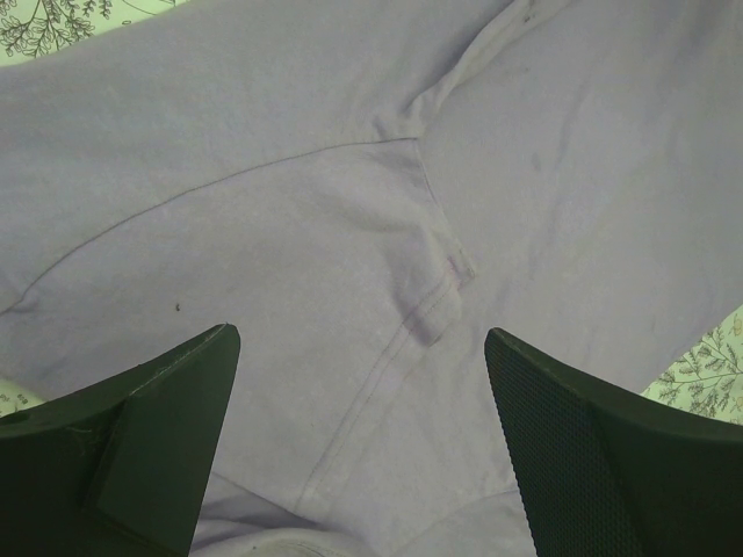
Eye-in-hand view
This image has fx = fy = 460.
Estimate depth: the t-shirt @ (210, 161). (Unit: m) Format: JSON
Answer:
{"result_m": 0.221}
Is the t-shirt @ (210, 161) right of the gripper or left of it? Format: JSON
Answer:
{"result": "left"}
